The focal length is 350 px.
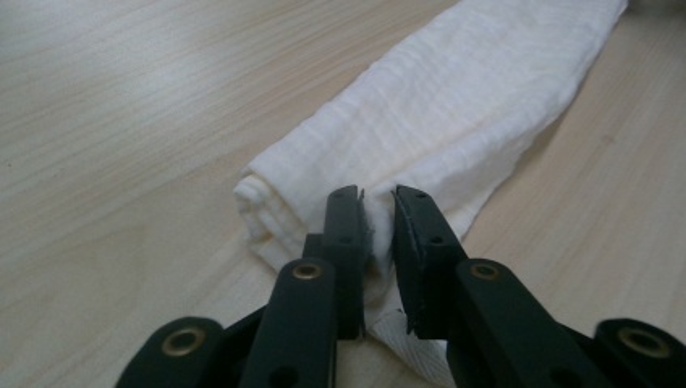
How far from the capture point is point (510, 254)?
4.90 inches

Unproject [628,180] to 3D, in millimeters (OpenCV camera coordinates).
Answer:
(122, -6, 149)

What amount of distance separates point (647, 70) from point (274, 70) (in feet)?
0.673

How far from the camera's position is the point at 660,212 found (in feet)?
0.464

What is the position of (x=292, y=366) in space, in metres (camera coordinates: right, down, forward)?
(-0.007, 0.024, 0.048)

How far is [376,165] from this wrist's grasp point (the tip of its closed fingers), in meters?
0.021

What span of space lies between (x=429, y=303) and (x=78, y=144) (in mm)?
139

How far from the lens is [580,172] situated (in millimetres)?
149

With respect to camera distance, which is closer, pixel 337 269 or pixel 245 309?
pixel 337 269

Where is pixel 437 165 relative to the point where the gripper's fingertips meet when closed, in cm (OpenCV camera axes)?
(2.3, -1.7, 0.9)

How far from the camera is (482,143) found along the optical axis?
0.431 feet

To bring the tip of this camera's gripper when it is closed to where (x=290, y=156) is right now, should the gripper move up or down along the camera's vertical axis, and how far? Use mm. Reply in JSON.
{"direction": "up", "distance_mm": 20}

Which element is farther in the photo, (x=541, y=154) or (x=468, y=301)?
(x=541, y=154)

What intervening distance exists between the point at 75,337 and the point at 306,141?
0.290 ft

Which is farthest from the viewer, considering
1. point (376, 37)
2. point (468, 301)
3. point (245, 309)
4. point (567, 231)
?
point (376, 37)

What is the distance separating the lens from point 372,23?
0.639 ft

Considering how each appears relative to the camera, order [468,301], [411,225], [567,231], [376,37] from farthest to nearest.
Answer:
1. [376,37]
2. [567,231]
3. [411,225]
4. [468,301]

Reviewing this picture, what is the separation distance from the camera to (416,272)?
0.076 meters

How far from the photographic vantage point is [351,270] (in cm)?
7.4

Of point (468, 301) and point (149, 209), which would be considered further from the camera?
point (149, 209)

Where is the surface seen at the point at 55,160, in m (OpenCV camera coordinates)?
(-0.106, -0.012, 0.128)

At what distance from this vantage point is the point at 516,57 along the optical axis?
0.179 m

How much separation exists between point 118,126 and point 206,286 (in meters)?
0.079

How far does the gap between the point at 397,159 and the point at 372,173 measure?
1.3 centimetres

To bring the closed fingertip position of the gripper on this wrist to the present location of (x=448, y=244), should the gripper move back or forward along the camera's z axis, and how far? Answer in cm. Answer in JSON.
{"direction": "back", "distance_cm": 3.9}

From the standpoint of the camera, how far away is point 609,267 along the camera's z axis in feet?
0.411
